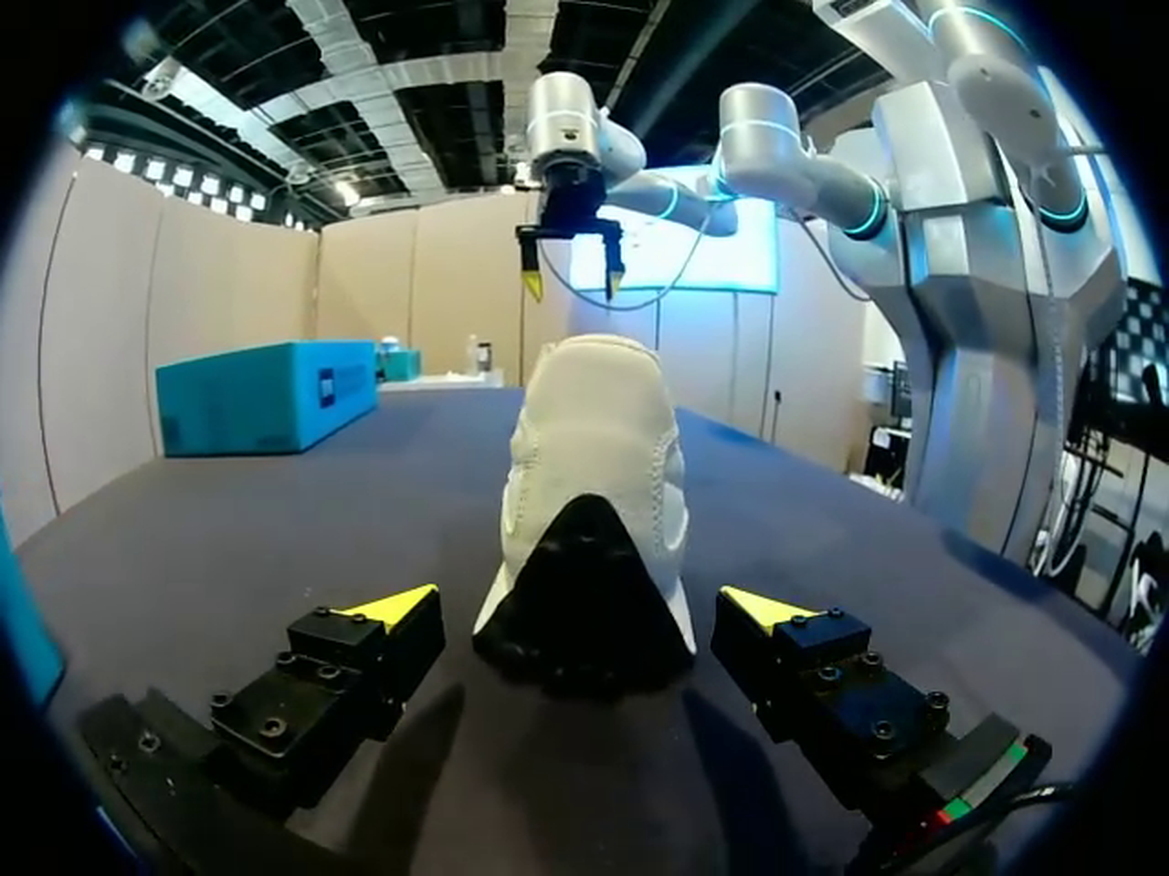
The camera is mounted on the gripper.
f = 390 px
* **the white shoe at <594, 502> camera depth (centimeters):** 10.6
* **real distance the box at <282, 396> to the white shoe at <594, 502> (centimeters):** 46.3
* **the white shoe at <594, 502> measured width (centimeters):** 6.3
